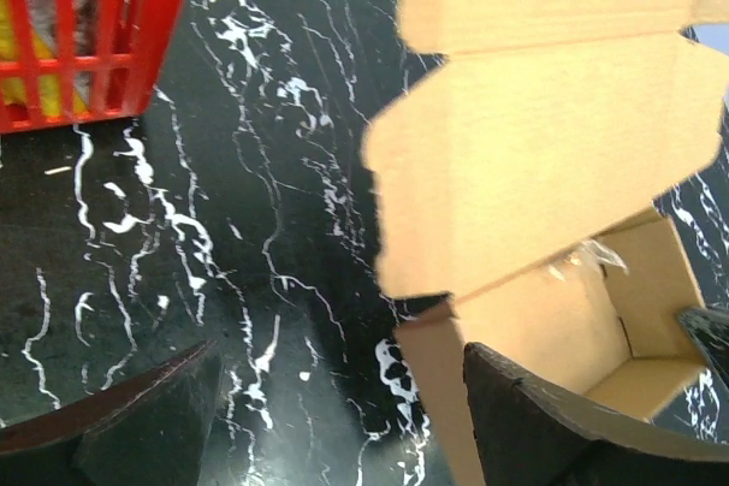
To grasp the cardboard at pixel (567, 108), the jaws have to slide right.
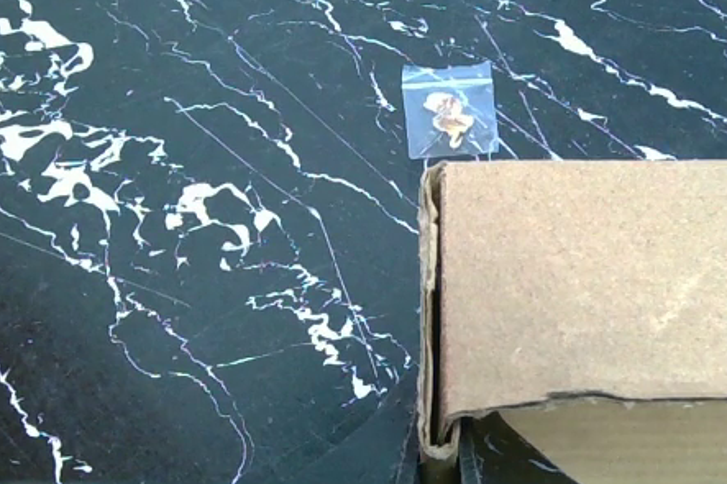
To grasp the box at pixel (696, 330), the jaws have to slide right.
